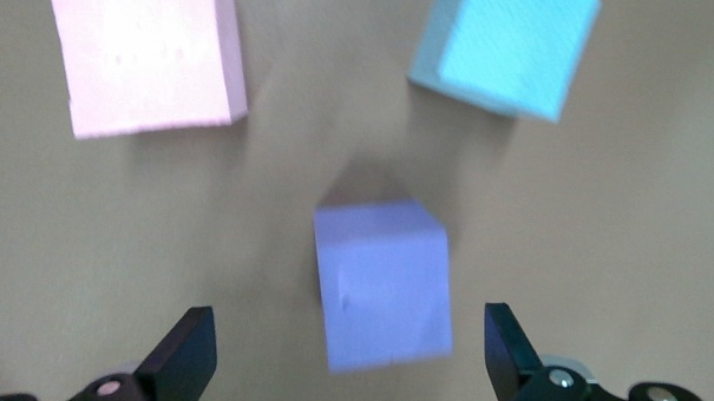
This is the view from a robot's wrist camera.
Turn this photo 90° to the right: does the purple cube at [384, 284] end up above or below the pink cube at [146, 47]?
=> below
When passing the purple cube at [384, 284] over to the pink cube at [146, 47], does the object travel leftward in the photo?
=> yes
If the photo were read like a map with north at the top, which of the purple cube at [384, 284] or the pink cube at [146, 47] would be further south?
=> the purple cube
